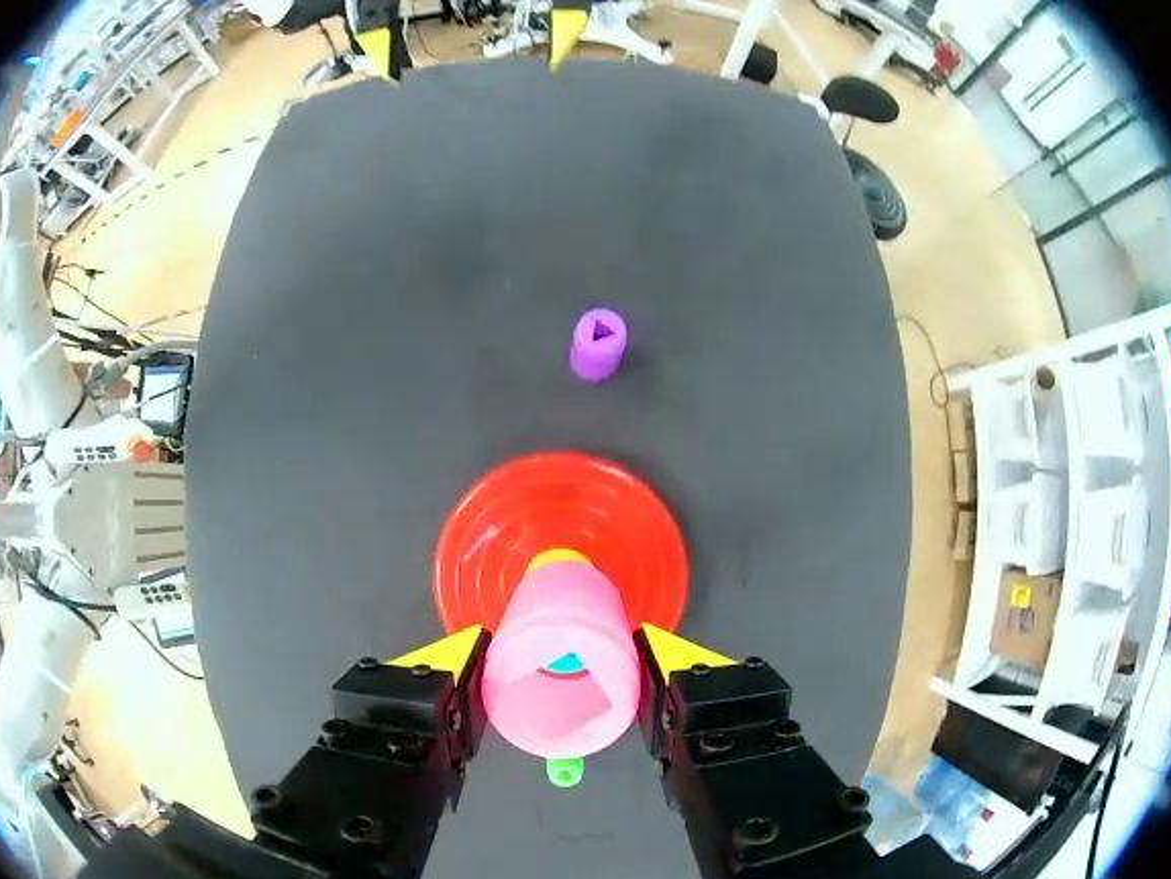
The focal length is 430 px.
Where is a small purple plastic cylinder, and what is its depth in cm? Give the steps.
Pixel: (598, 337)
Edges: (572, 336), (622, 353)
Size in the image = sqrt((622 - 572)^2 + (353 - 336)^2) = 53 px
Physical size ≈ 3.2 cm
Distance from the camera = focal length * physical size / size in the image = 430 * 3.2 / 53 = 26.0 cm
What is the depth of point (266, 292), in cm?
29.4
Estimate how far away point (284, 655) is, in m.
0.281
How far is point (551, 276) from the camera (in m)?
0.302
